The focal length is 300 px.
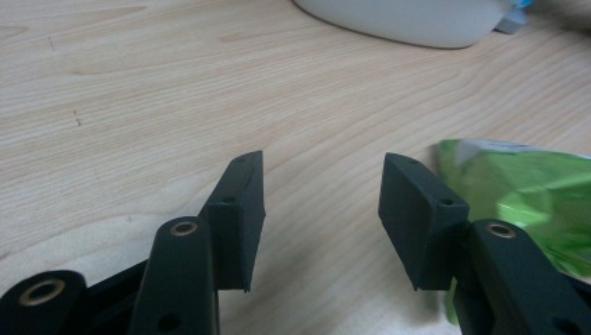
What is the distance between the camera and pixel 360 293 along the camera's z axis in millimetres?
134

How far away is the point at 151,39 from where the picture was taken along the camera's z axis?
200mm

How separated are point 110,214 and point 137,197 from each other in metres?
0.01

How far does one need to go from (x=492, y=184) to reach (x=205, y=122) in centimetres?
14.1

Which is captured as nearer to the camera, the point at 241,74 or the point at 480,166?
the point at 480,166

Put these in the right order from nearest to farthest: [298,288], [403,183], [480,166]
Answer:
[403,183] → [480,166] → [298,288]

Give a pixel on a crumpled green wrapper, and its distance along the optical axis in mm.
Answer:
(530, 194), 100 mm

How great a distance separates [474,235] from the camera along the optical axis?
0.07 meters

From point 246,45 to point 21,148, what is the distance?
14.0 cm

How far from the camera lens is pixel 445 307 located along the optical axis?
133 millimetres

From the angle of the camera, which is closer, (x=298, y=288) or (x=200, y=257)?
(x=200, y=257)

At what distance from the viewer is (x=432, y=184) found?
0.273 ft

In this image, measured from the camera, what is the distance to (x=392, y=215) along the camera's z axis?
0.320ft

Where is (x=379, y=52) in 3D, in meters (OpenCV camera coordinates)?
(0.063, -0.086, 0.226)

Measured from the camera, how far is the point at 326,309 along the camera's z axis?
129mm

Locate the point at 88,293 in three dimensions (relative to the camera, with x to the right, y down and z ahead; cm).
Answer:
(-4.1, 2.5, 5.9)

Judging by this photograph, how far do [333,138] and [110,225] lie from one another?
0.398 feet

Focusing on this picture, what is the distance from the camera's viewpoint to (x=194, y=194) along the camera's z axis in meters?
0.15
